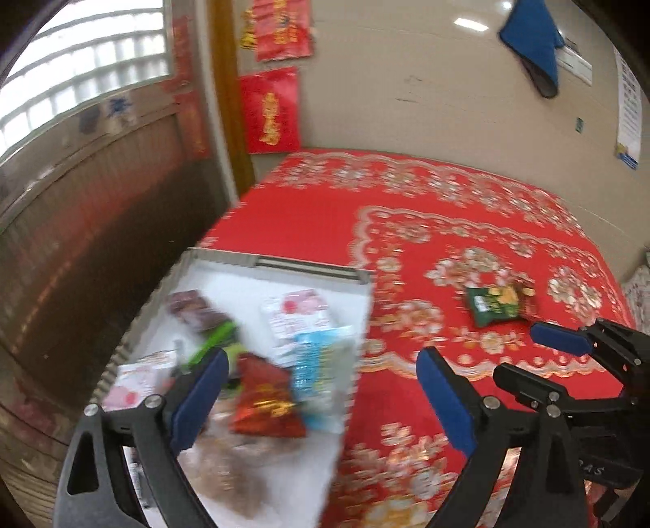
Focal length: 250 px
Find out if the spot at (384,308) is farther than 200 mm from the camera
yes
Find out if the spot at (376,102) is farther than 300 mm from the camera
yes
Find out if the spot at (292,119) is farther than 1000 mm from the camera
no
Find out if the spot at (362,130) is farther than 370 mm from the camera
yes
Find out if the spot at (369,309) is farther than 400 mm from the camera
no
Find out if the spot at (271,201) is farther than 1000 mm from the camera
no
